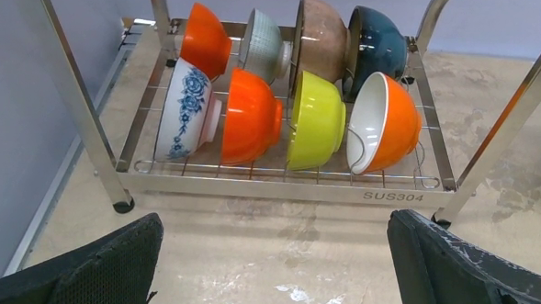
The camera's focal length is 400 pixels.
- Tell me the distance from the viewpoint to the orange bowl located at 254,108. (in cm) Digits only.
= 40.6
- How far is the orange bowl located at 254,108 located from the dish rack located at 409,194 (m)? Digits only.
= 0.186
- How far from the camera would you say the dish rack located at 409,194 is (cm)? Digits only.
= 42.0
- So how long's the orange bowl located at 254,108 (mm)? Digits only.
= 92
